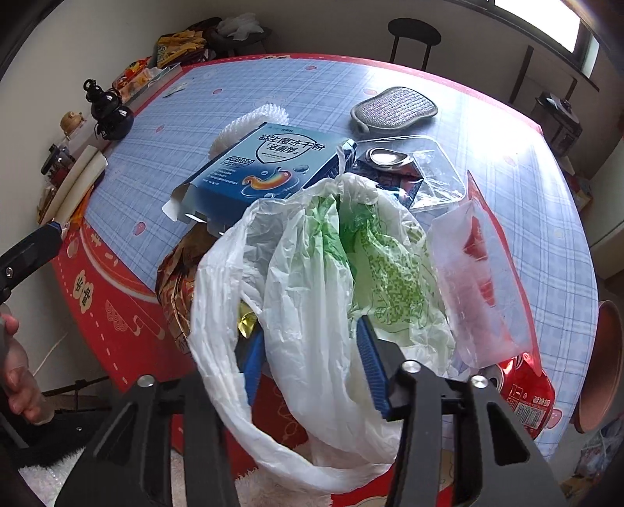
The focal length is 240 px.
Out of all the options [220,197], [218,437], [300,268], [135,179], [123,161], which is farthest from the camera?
[123,161]

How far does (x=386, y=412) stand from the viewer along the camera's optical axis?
62 millimetres

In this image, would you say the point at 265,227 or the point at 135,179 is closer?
the point at 265,227

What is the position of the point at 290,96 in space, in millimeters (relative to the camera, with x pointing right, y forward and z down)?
(-38, 373, -304)

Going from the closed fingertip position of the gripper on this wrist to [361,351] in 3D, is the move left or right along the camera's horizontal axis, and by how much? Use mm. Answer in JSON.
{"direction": "right", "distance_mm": 21}

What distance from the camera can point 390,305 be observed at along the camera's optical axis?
135 millimetres

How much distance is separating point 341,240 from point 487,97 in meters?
0.545

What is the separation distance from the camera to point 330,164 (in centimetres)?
20.7

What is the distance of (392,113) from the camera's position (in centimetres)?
29.6

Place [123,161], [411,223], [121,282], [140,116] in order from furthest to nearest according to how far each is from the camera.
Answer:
1. [140,116]
2. [123,161]
3. [121,282]
4. [411,223]

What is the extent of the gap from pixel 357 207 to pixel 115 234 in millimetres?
401

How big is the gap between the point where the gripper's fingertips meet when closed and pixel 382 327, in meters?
0.040

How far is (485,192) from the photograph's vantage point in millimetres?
249

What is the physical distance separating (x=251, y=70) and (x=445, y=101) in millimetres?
464

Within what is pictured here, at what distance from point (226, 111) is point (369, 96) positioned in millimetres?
273

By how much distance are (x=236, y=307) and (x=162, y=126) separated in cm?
56.2

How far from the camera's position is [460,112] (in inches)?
12.33

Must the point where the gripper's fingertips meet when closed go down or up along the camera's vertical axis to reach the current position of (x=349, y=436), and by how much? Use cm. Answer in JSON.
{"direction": "down", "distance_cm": 4.9}

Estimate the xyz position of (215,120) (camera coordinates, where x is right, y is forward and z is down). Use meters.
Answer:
(-0.182, 0.378, -0.265)

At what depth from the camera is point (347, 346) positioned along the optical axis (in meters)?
0.106

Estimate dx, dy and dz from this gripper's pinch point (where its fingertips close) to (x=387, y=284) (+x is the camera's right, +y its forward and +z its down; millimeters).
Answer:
(45, 10, -22)

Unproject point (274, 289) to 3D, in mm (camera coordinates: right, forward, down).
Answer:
(-17, 113, 14)

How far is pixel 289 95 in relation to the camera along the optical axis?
375mm

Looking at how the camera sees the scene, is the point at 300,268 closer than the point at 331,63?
Yes

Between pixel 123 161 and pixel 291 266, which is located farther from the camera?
pixel 123 161

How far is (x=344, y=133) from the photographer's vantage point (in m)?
0.313

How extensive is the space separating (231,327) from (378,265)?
0.309 feet
